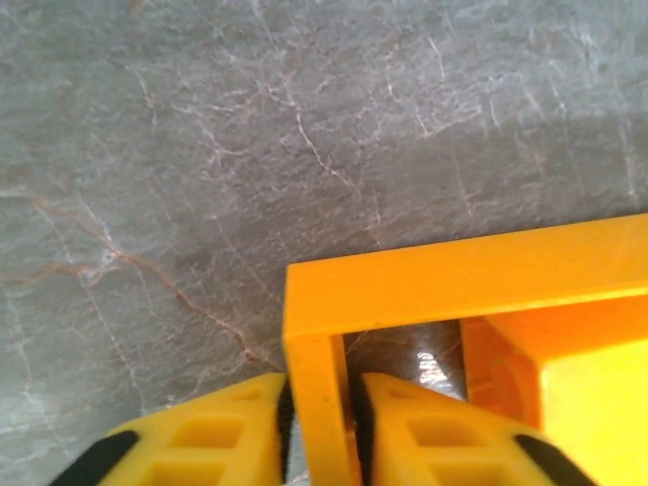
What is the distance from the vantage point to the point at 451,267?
0.073m

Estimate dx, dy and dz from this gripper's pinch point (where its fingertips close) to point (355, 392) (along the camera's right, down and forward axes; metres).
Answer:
(0.007, -0.001, -0.003)

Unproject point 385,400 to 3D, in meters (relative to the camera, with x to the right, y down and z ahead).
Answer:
(0.012, 0.029, 0.075)

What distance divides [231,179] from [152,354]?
44 millimetres

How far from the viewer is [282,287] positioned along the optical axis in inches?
3.46

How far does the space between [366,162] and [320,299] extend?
0.032 meters

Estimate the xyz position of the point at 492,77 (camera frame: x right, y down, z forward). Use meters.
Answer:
(0.036, -0.034, 0.081)

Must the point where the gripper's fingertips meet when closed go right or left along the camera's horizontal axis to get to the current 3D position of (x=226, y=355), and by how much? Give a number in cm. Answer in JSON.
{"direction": "left", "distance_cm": 2.2}

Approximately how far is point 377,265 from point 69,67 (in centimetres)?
7.1

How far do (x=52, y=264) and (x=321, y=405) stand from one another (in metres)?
0.064

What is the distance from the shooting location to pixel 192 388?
0.301 feet

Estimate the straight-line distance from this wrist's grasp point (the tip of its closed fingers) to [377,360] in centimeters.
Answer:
1.4

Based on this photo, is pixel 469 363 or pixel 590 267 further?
pixel 469 363

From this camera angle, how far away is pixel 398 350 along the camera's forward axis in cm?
9.3

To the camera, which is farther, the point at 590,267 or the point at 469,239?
the point at 469,239

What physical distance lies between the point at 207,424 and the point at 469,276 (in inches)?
2.07

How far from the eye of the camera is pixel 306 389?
63 millimetres

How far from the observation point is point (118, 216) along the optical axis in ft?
0.270

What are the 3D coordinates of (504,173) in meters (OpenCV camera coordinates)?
(0.040, -0.015, 0.086)

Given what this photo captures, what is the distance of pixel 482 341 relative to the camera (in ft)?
0.265

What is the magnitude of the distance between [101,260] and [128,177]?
1.9 centimetres

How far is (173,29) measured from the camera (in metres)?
0.075

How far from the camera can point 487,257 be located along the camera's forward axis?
75 mm
